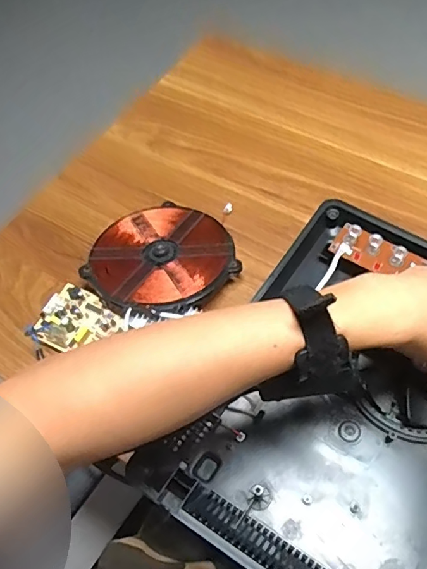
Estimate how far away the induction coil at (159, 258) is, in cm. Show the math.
Opposite edges: (78, 269), (241, 269)
Actual size: about 18.1 cm
Apparent size = 241 - 78 = 163 px
Focal length: about 480 px
Distance = focal length * actual size / apparent size = 480 * 18.1 / 163 = 53.3 cm
